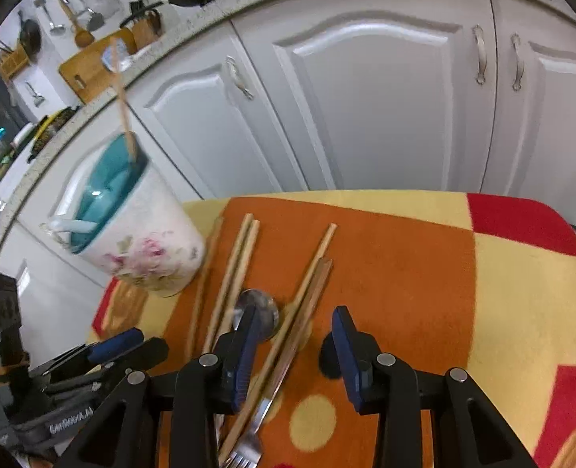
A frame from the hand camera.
the surface at [500, 301]–the surface at [328, 230] distance ... 152 mm
the surface at [328, 230] camera depth ... 208 mm
the surface at [486, 143] to the surface at [133, 237] straight line ... 562 mm
range to the surface at [133, 237] ... 169 mm
the surface at [486, 143] camera range ... 336 mm
the surface at [500, 301] depth value ... 119 mm
